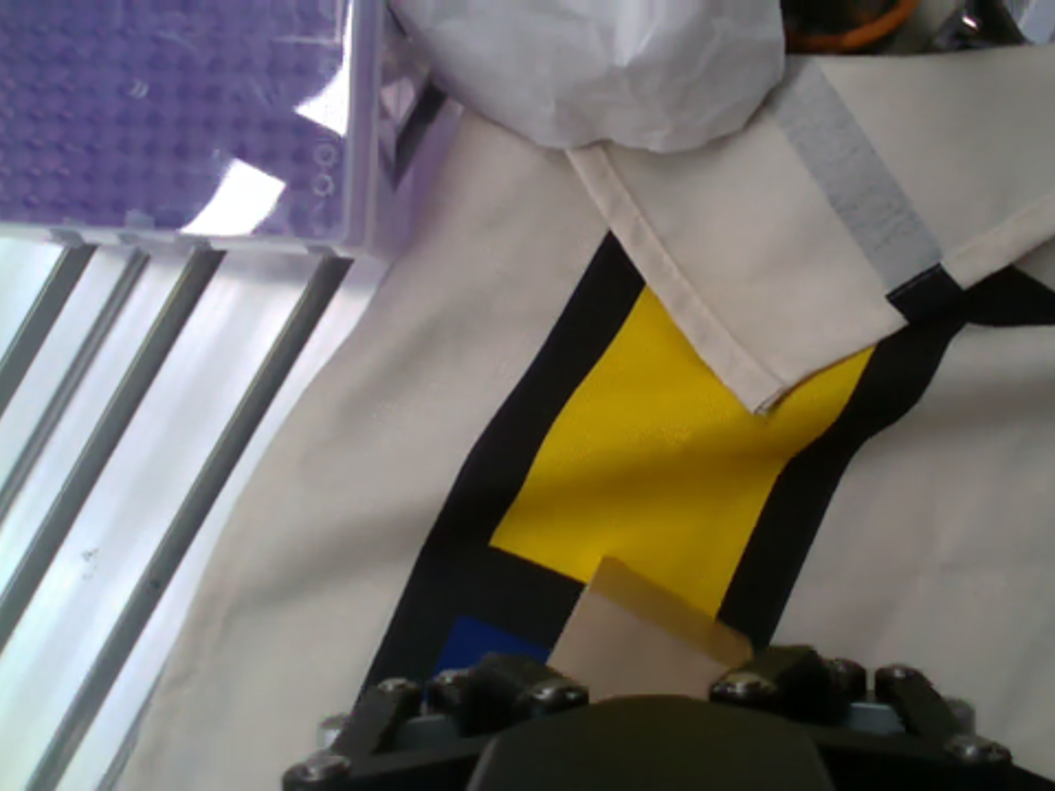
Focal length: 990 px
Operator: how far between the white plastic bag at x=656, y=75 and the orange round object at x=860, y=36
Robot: Best guess: 3.2 inches.
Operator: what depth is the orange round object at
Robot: That's 14.3 inches.
